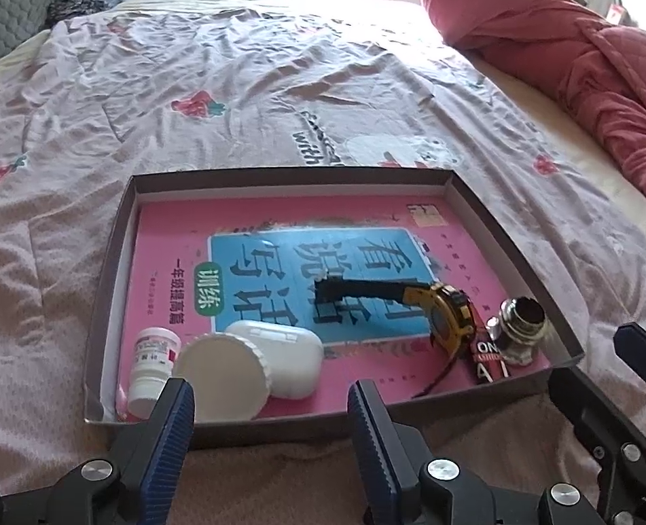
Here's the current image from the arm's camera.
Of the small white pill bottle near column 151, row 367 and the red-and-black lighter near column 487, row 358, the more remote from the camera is the red-and-black lighter.
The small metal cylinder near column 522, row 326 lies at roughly 0.252 meters from the camera.
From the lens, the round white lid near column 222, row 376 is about 0.196 meters away.
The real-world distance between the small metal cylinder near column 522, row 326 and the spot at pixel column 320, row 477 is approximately 0.158 meters.
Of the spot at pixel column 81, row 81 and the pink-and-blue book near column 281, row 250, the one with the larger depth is the spot at pixel column 81, row 81.
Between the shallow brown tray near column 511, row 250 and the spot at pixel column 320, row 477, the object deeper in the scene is the shallow brown tray near column 511, row 250.
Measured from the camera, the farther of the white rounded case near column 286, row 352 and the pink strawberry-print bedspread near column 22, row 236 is the pink strawberry-print bedspread.
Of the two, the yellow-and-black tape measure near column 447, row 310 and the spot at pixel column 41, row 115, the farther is the spot at pixel column 41, row 115.
